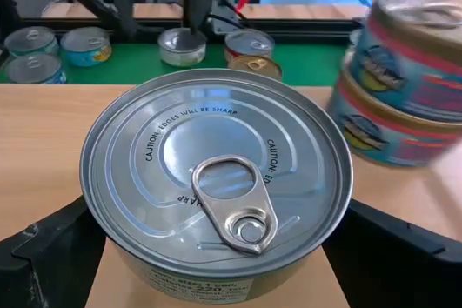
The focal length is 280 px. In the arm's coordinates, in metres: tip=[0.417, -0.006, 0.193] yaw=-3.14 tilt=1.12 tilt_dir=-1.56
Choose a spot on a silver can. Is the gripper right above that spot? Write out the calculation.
Silver can: at (215, 166)
Spot straight below the gripper: (218, 205)
Error right in the image ≈ -0.002 m
Error up in the image ≈ -0.003 m
Image right, in the arm's axes = (cos(yaw), sin(yaw)) = (cos(-3.14), sin(-3.14)) = (-1.000, -0.002)
Image up, in the arm's axes = (-sin(yaw), cos(yaw)) = (0.002, -1.000)
Move = error right × image right + error up × image up = -0.002 × (-1.000, -0.002) + (-0.003) × (0.002, -1.000) = (0.002, 0.003) m
Goal = tip + move = (0.417, -0.006) + (0.002, 0.003) = (0.419, -0.003) m
Distance to move = √(0.002² + 0.003²) = 0.004 m
Lined up (within 0.02 m)? 0.004 < 0.02, so yes
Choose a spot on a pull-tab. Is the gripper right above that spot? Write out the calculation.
Pull-tab: at (242, 216)
Spot straight below the gripper: (218, 205)
Error right in the image ≈ 0.005 m
Error up in the image ≈ -0.020 m
Image right, in the arm's axes = (cos(yaw), sin(yaw)) = (cos(-3.14), sin(-3.14)) = (-1.000, -0.002)
Image up, in the arm's axes = (-sin(yaw), cos(yaw)) = (0.002, -1.000)
Move = error right × image right + error up × image up = 0.005 × (-1.000, -0.002) + (-0.020) × (0.002, -1.000) = (-0.005, 0.020) m
Goal = tip + move = (0.417, -0.006) + (-0.005, 0.020) = (0.412, 0.014) m
Distance to move = √((-0.005)² + 0.020²) = 0.021 m
Lined up (within 0.02 m)? 0.021 ≥ 0.02, so no
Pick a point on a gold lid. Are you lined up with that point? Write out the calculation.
Gold lid: at (257, 64)
Spot straight below the gripper: (218, 205)
Error right in the image ≈ 0.094 m
Error up in the image ≈ 0.361 m
Image right, in the arm's axes = (cos(yaw), sin(yaw)) = (cos(-3.14), sin(-3.14)) = (-1.000, -0.002)
Image up, in the arm's axes = (-sin(yaw), cos(yaw)) = (0.002, -1.000)
Move = error right × image right + error up × image up = 0.094 × (-1.000, -0.002) + 0.361 × (0.002, -1.000) = (-0.093, -0.361) m
Goal = tip + move = (0.417, -0.006) + (-0.093, -0.361) = (0.324, -0.367) m
Distance to move = √((-0.093)² + (-0.361)²) = 0.373 m
Lined up (within 0.02 m)? 0.373 ≥ 0.02, so no
